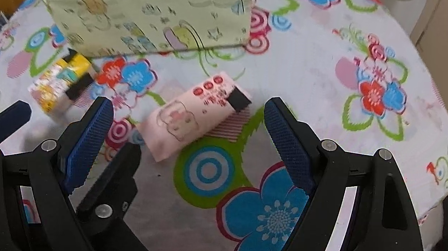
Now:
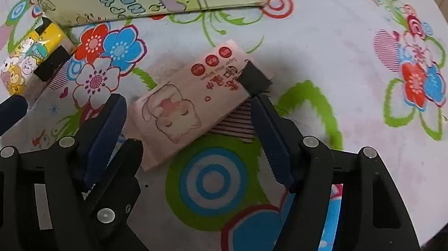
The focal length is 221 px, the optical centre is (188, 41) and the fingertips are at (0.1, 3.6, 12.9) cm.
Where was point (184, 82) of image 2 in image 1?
[187, 99]
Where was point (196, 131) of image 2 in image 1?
[196, 134]
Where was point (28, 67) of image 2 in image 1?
[60, 87]
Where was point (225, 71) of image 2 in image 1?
[218, 93]
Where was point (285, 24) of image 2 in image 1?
[262, 58]
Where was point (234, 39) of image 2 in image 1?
[225, 70]
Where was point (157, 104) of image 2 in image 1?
[168, 114]
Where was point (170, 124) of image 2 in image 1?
[177, 128]
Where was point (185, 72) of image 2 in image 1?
[188, 93]
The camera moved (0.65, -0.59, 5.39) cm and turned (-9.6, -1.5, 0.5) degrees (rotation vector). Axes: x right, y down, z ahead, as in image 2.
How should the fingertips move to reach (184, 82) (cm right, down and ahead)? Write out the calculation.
In image 1: (187, 99)
Lens distortion: too large to triangulate
Depth ≈ 12.8 cm
Right of the camera = (x - centre x) × depth / focal length = (184 - 188) × 12.8 / 221 = -0.2 cm
Down from the camera = (y - centre y) × depth / focal length = (82 - 41) × 12.8 / 221 = 2.4 cm
From the fingertips = (right, down, depth) - fingertips = (-0.2, 2.4, 12.8) - (0.1, 3.6, 12.9) = (-0.3, -1.2, -0.1) cm
Is that point where the fingertips would close? maybe
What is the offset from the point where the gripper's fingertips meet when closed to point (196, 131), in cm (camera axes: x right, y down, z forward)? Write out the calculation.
In image 1: (196, 134)
Lens distortion: small
Corrected for the turn = (196, 134) rotated by (9.6, 1.5, -0.5) degrees = (202, 93)
Parallax in y = 93 - 131 = -38 px
Pixels from centre = 93 - 41 = 52 px
Depth = (focal length × move down - pixels from centre × move ahead) / parallax = (221 × (-0.59) - 52 × 5.39) / (-38) = (-130.39 - 280.28) / (-38) = -410.67 / (-38) = 10.8 cm
Right of the camera ≈ 0.4 cm
Down from the camera ≈ 4.7 cm
From the fingertips = (right, down, depth) - fingertips = (0.4, 4.7, 10.8) - (0.1, 3.6, 12.9) = (0.3, 1.1, -2.1) cm
Is that point where the fingertips would close? yes
